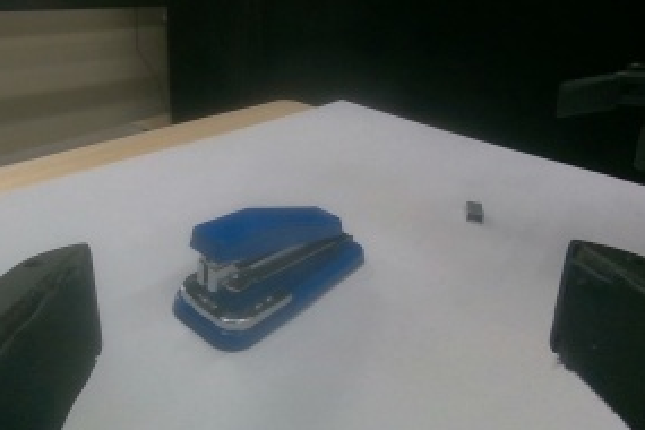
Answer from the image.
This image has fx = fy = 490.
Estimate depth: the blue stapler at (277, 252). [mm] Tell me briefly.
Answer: The blue stapler at (277, 252) is at a depth of 295 millimetres.
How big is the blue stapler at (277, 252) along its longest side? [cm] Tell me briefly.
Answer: The estimate for the length of the blue stapler at (277, 252) is 11.4 centimetres.
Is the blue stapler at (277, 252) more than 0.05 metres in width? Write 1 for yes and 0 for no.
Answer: 1
